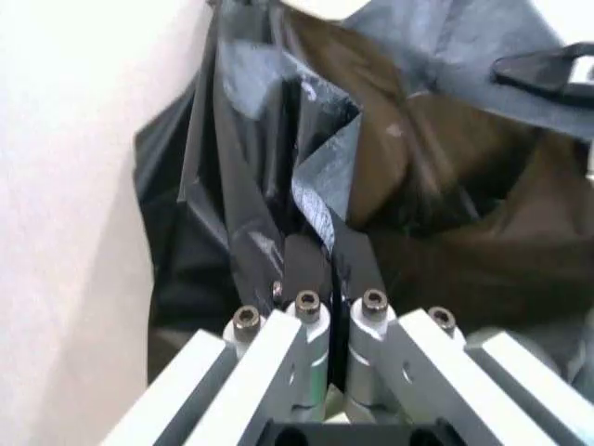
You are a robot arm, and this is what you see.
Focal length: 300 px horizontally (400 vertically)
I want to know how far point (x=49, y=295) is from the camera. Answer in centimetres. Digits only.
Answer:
36.7
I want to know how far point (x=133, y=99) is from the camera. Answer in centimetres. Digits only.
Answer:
34.0
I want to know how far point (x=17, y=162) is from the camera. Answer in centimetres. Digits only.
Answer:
30.9
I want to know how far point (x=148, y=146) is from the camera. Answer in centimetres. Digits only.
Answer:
33.0
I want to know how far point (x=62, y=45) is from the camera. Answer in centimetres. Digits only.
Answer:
29.5
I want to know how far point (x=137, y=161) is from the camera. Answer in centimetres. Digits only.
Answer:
33.0
